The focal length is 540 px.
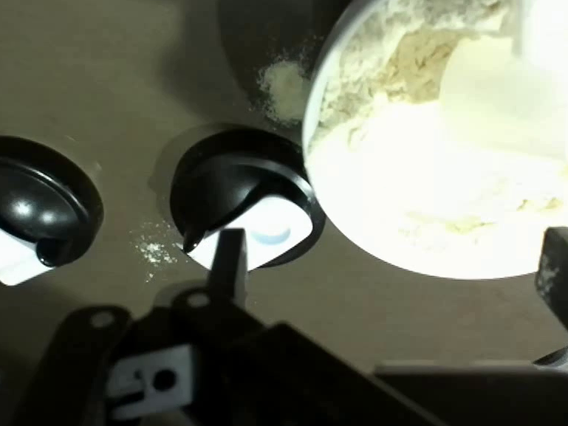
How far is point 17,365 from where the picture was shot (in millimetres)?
491

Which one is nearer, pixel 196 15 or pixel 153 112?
pixel 196 15

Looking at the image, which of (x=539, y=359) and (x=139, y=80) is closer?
(x=139, y=80)

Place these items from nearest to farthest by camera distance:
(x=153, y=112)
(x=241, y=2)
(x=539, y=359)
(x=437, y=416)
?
(x=437, y=416) < (x=241, y=2) < (x=153, y=112) < (x=539, y=359)

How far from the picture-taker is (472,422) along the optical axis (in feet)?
0.280

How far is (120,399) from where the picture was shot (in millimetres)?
109

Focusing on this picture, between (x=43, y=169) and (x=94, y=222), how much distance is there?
0.153ft

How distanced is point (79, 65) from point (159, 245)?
13.5 cm

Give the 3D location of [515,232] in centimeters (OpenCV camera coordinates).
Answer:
(11.3, 0.9, 26.3)

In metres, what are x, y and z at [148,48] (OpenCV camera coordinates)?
(-0.069, -0.085, 0.277)

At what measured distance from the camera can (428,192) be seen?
0.260 m

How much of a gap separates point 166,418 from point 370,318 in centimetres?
25.1

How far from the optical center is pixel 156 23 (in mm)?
268

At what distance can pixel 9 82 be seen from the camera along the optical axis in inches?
11.68

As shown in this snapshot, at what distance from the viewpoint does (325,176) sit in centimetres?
24.1

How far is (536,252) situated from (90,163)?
25.5 centimetres

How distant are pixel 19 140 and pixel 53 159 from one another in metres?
0.022

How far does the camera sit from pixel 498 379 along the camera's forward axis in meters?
0.095

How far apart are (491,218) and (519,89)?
2.74 inches

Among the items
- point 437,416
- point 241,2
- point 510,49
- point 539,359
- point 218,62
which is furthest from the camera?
point 539,359

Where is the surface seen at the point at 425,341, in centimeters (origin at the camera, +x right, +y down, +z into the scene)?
(11.0, 10.0, 42.2)

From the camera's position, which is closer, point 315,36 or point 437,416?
point 437,416

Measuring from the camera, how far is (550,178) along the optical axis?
24.5cm
